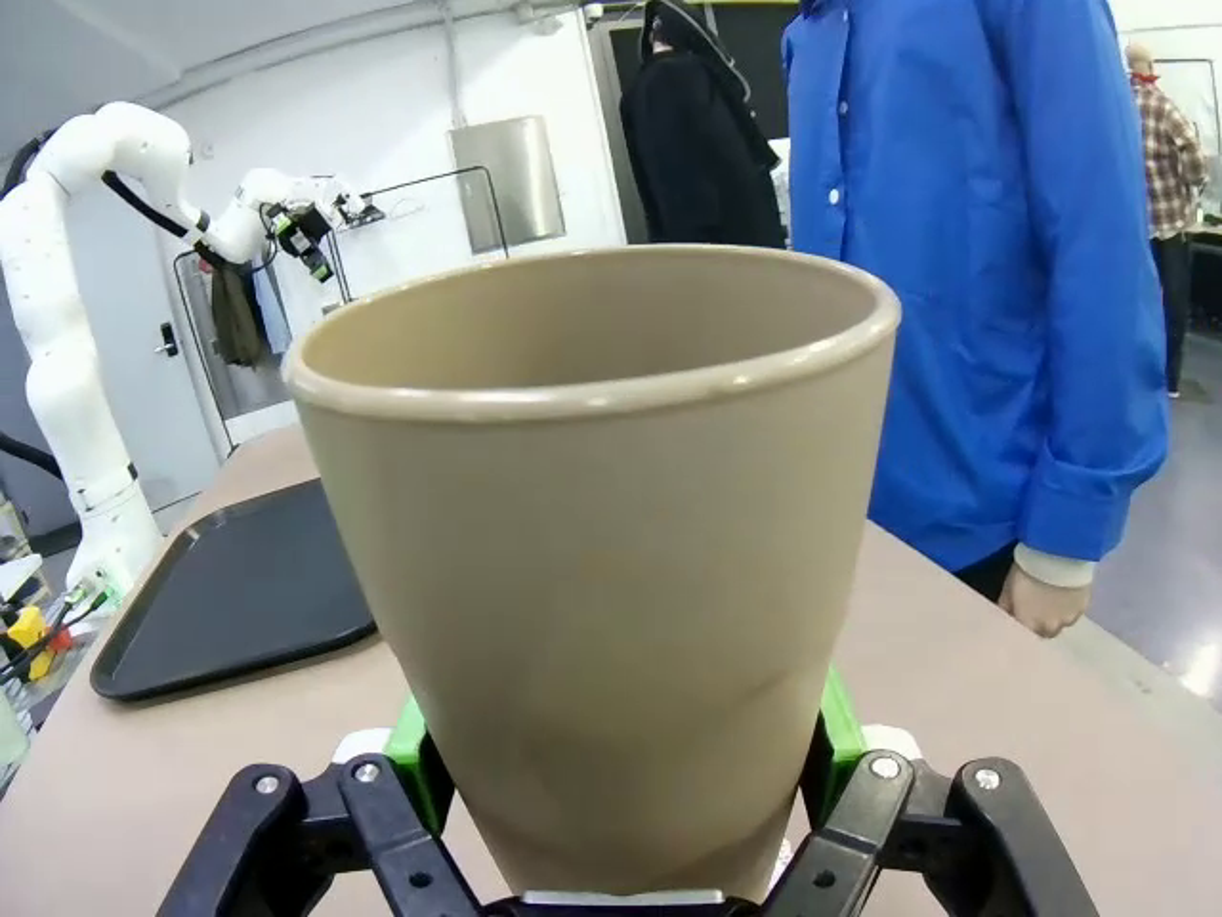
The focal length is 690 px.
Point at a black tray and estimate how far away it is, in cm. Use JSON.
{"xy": [252, 591], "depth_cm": 49.1}
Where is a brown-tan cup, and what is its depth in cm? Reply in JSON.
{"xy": [596, 463], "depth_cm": 5.7}
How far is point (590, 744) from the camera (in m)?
0.078
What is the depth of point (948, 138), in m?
0.451
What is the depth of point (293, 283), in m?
3.718
